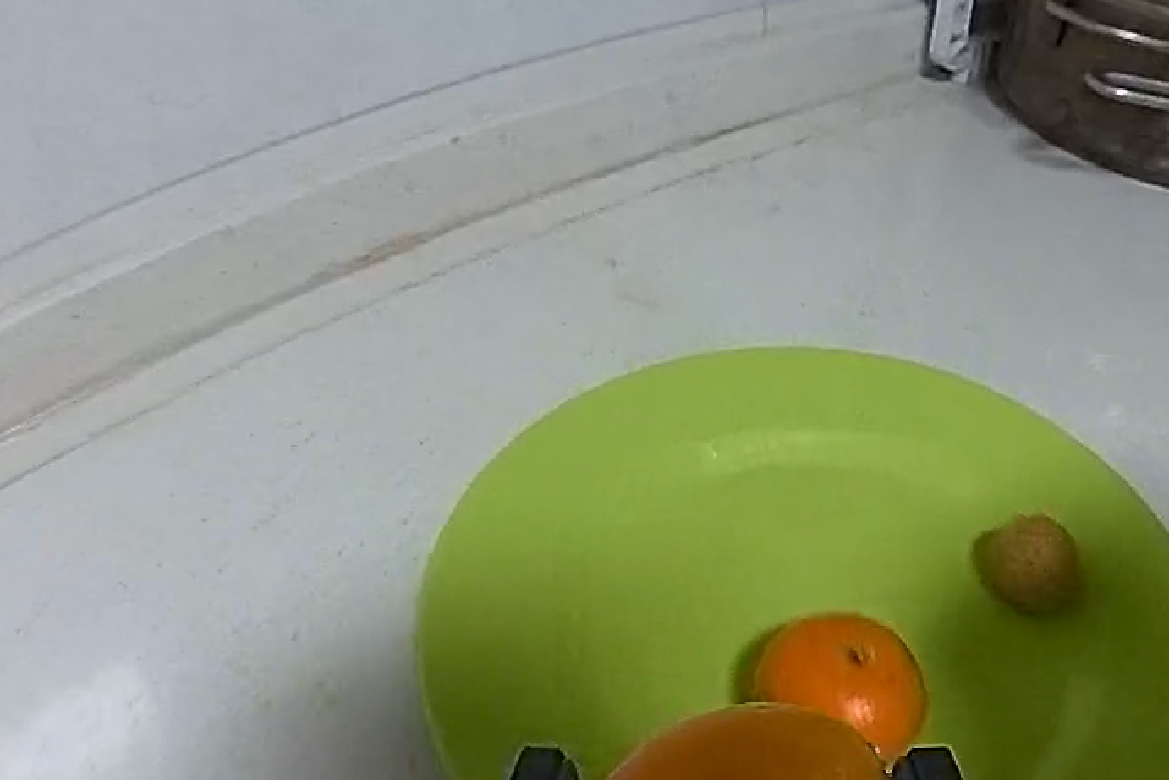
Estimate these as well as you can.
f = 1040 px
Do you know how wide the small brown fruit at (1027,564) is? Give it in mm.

The true width of the small brown fruit at (1027,564) is 30 mm.

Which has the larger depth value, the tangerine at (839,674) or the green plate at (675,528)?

Of the tangerine at (839,674) and the green plate at (675,528), the one farther from the camera is the green plate.

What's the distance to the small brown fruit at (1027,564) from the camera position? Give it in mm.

Looking through the camera, the small brown fruit at (1027,564) is about 288 mm away.

